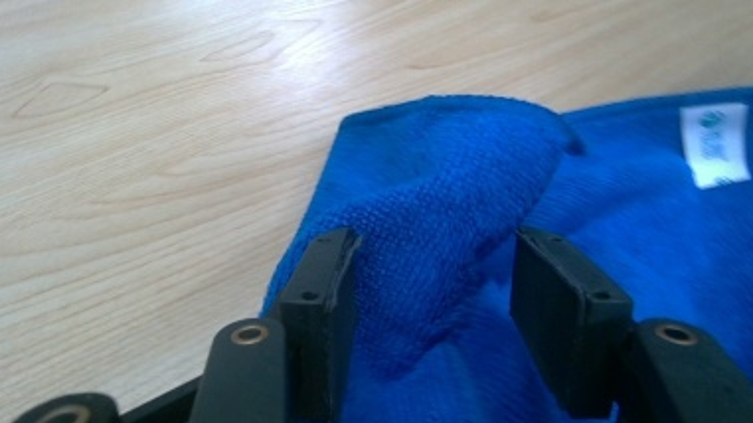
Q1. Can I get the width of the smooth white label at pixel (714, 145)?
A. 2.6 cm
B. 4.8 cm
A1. A

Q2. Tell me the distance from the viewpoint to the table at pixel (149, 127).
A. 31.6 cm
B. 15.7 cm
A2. B

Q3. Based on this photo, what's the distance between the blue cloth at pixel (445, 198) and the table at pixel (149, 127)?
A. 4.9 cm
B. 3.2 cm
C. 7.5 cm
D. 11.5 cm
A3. D

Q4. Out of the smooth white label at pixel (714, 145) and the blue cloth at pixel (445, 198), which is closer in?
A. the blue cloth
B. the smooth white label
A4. A

